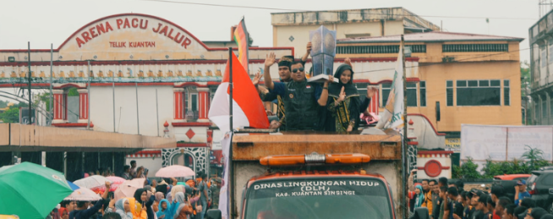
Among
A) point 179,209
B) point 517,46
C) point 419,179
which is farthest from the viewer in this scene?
point 517,46

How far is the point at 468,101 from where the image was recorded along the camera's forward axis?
139 feet

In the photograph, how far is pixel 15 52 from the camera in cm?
3965

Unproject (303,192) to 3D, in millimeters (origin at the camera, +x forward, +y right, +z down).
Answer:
(7774, 301, 905)

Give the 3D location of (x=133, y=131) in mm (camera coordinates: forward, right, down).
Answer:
(39250, -7795, 1201)

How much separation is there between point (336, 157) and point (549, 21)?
40.6 metres

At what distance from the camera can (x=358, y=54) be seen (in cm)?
4177

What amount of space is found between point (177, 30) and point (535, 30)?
25779mm

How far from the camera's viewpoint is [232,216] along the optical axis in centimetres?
830

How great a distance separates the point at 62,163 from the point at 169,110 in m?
14.4

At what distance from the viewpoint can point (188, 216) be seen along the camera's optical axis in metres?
16.6

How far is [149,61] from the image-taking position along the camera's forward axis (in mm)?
38055

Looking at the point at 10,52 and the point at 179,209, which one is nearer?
the point at 179,209

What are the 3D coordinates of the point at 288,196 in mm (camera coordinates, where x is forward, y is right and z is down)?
(7769, 134, 949)

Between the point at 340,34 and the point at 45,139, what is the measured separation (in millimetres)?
35234

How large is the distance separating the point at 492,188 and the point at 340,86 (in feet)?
9.41

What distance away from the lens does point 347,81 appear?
33.9 feet

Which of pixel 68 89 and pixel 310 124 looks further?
pixel 68 89

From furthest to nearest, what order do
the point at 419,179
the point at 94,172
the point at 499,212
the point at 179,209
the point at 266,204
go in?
the point at 419,179 > the point at 94,172 > the point at 179,209 > the point at 499,212 > the point at 266,204

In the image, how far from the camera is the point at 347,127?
33.1 ft

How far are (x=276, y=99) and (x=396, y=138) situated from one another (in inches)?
128

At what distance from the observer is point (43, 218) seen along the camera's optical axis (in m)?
8.55
